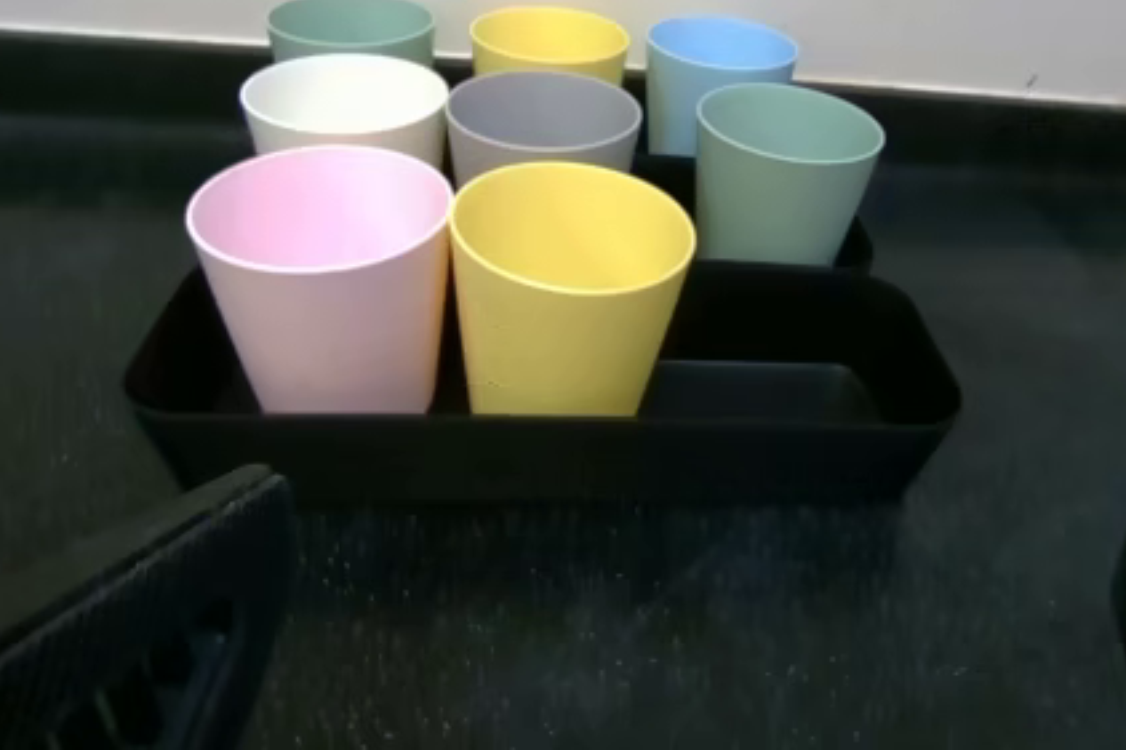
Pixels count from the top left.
The spot occupied by the pink cup at (321, 217) is where the black tray at (801, 399) needs to end up; what move in the camera's left/right, up/down and forward/back directions gets it there?
a) left 0.17 m, down 0.07 m, back 0.06 m
b) left 0.17 m, up 0.07 m, back 0.06 m
c) right 0.17 m, down 0.07 m, back 0.06 m
d) right 0.17 m, up 0.07 m, back 0.06 m
b) left 0.17 m, up 0.07 m, back 0.06 m
From the viewpoint of the camera, is the yellow cup at (569, 233) to the right or left of the black tray at (801, 399)?
a) left
b) right
a) left
I'm curious, is the yellow cup at (569, 233) narrower than 0.03 m?
a) No
b) Yes
a) No
Within the camera frame, is the yellow cup at (569, 233) situated up or down from the black tray at (801, 399)?
a) down
b) up
b) up
Is the gripper opening of 0.04 m wide enough to fit around the pink cup at (321, 217)?
a) No
b) Yes
a) No
